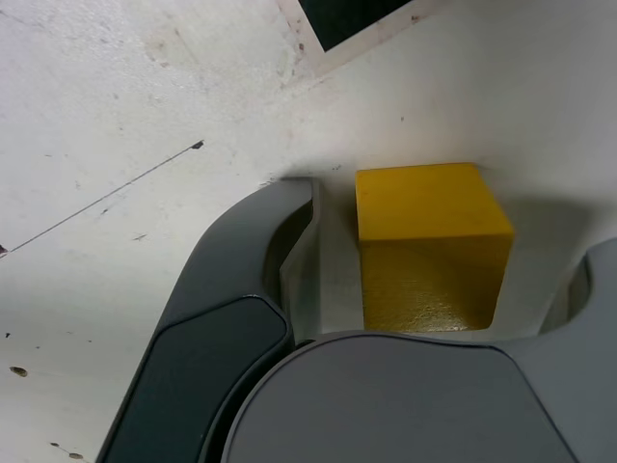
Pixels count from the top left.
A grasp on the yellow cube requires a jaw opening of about 3.9 cm.
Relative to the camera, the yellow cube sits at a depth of 9.9 cm.
